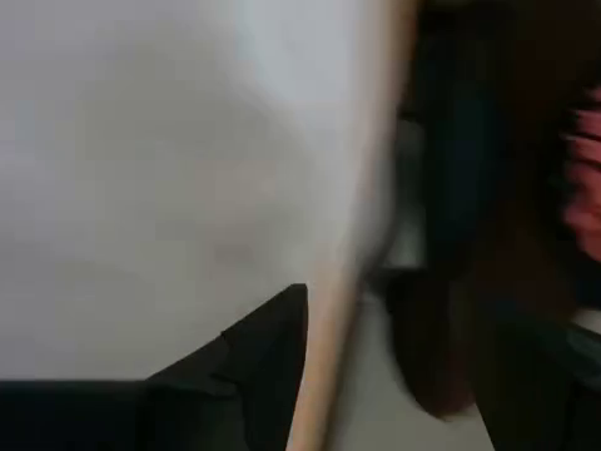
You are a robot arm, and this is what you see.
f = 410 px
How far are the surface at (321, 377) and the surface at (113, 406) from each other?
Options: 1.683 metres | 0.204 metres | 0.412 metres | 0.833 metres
0.204 metres
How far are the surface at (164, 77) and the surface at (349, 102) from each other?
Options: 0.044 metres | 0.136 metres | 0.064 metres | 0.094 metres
0.094 metres
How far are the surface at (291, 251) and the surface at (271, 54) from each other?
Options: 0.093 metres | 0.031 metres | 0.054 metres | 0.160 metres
0.093 metres
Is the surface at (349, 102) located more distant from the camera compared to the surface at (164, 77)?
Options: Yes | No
Yes
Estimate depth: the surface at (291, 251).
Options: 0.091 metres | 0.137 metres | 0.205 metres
0.205 metres
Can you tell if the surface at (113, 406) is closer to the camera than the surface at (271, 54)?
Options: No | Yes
Yes
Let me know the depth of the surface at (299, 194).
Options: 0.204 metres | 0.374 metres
0.204 metres
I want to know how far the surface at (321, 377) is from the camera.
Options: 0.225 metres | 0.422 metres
0.225 metres
